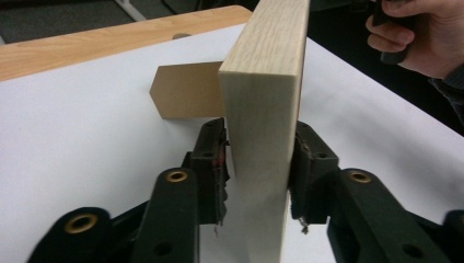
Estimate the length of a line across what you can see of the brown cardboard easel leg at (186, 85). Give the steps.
Real size ~ 5.7 cm
Edge pixels: (185, 64), (188, 118)
Size in pixels = sqrt((188 - 185)**2 + (118 - 64)**2) = 54 px
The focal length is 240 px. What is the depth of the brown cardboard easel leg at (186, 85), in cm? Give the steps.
Depth = focal length * real size / size in pixels = 240 * 5.7 / 54 = 25.3 cm
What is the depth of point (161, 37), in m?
0.426
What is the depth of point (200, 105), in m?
0.250
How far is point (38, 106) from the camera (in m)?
0.252
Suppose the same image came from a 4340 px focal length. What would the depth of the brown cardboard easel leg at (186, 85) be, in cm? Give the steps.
Depth = focal length * real size / size in pixels = 4340 * 5.7 / 54 = 458.1 cm
